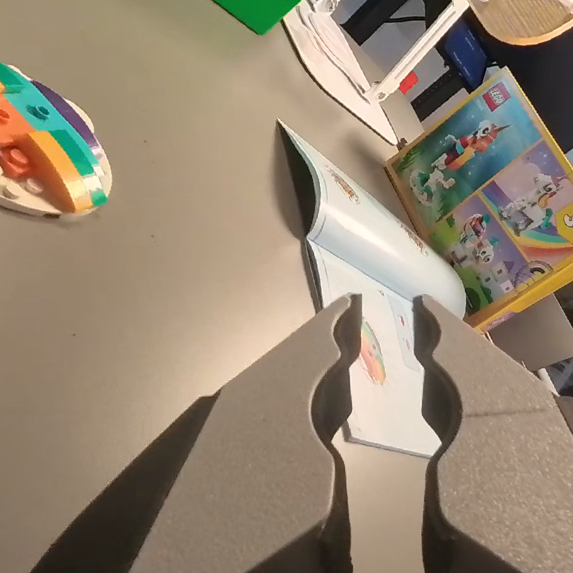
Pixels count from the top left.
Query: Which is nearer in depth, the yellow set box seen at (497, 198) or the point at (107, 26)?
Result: The point at (107, 26), by the look of it.
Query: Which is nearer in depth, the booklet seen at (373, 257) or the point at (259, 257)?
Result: The point at (259, 257), by the look of it.
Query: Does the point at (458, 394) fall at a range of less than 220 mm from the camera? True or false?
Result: True
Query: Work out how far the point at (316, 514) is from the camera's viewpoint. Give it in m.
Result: 0.070 m from the camera.
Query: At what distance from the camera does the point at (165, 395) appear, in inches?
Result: I'd say 6.8 in.
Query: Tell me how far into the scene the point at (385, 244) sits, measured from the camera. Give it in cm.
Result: Close to 34.0 cm.
